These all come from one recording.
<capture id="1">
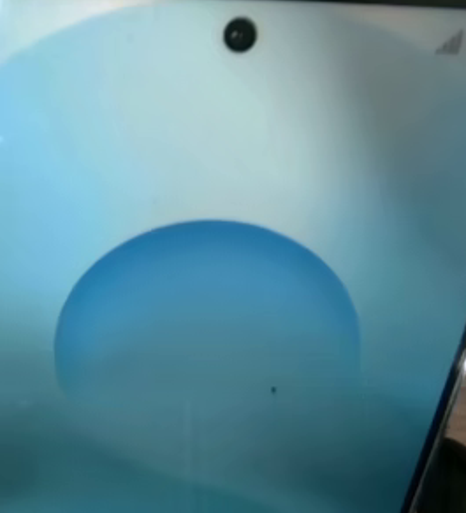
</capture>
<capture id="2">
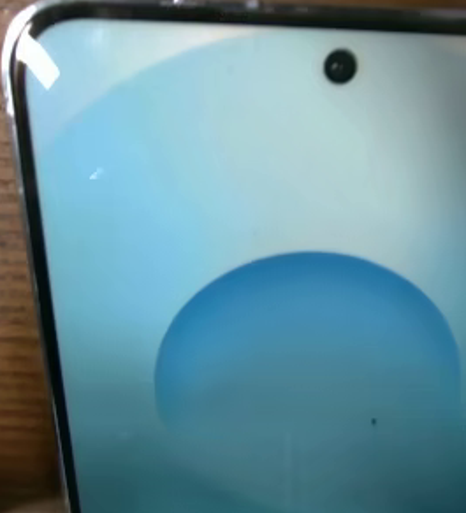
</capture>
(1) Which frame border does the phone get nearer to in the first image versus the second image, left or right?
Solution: left
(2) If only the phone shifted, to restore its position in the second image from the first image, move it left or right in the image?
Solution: right
